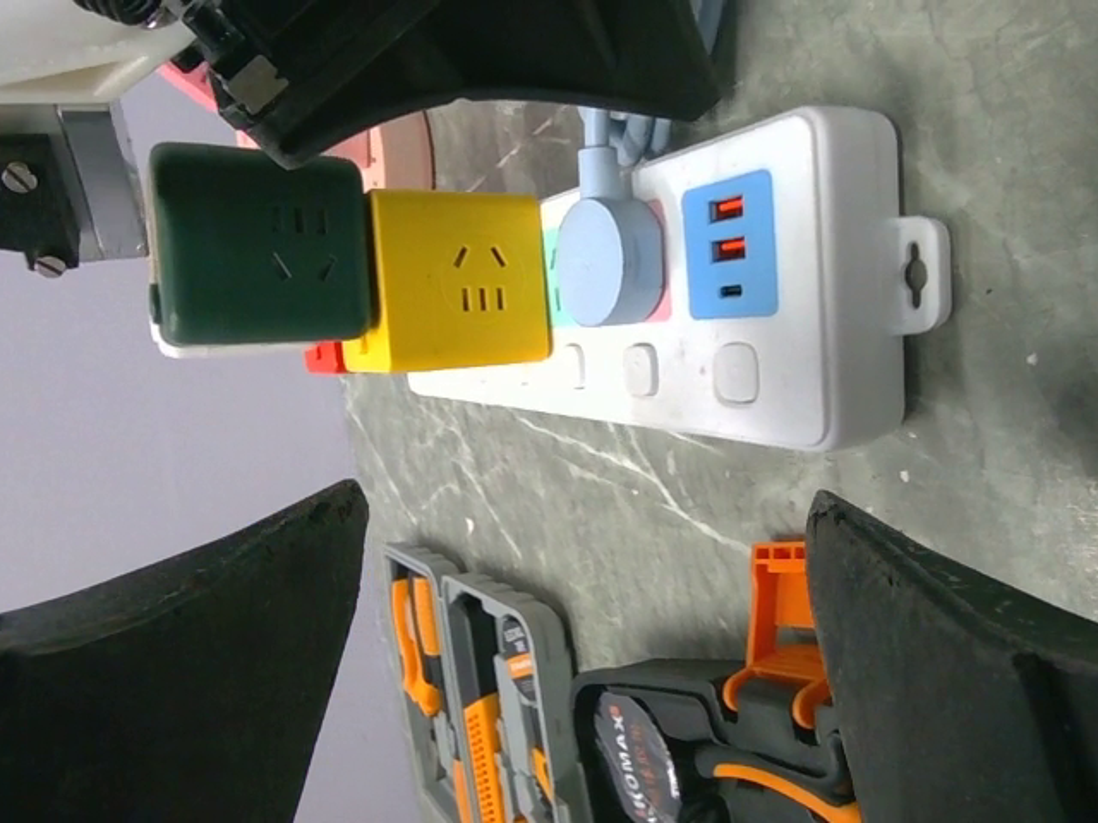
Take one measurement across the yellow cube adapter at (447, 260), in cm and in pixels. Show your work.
Actual size: about 5.6 cm
Edges: (447, 192), (447, 367)
Size in pixels = 367 - 192 = 175 px
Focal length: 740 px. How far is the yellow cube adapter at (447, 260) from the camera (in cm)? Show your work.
Distance = focal length * actual size / size in pixels = 740 * 5.6 / 175 = 23.7 cm
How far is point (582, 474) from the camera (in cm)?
32.9
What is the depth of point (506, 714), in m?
0.41
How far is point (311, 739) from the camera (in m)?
0.12
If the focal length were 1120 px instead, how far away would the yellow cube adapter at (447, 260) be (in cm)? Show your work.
Distance = focal length * actual size / size in pixels = 1120 * 5.6 / 175 = 35.8 cm
